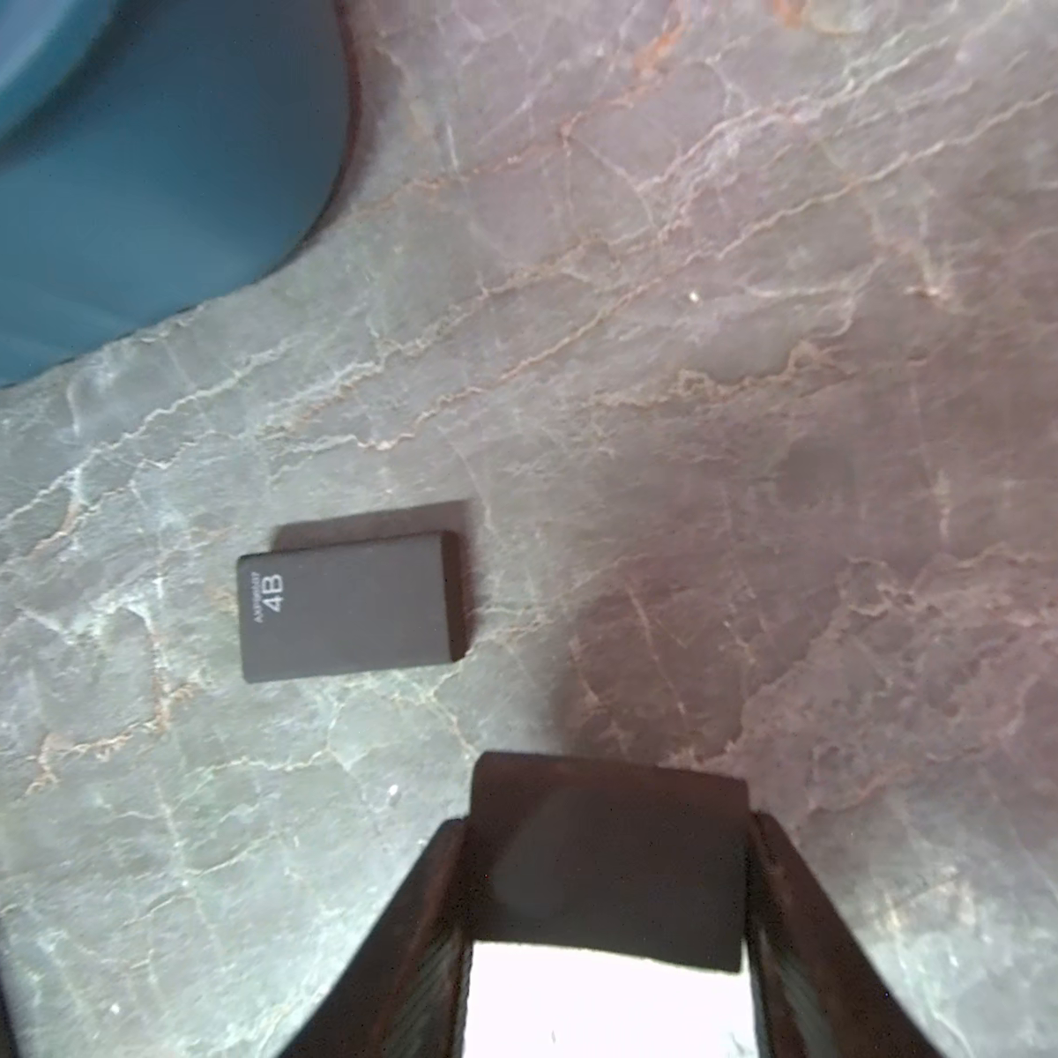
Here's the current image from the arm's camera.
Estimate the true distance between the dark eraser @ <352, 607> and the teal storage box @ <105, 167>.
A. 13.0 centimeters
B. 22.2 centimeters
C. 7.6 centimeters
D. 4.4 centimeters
C
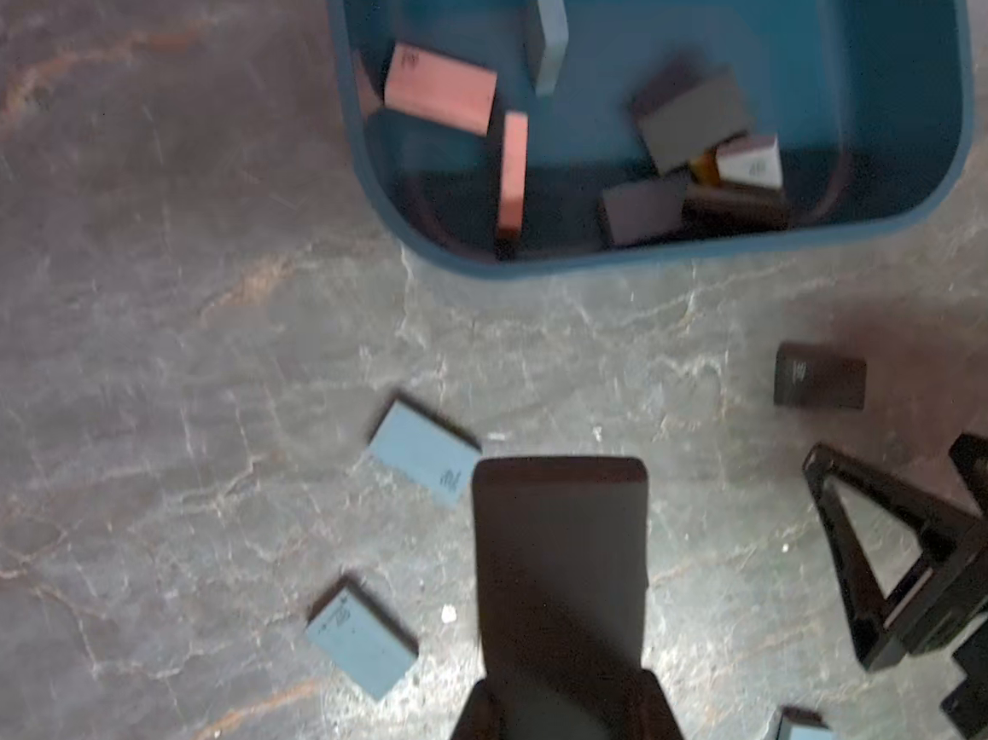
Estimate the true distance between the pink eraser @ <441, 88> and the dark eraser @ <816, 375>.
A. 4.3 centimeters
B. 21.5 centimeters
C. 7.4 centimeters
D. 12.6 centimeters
B
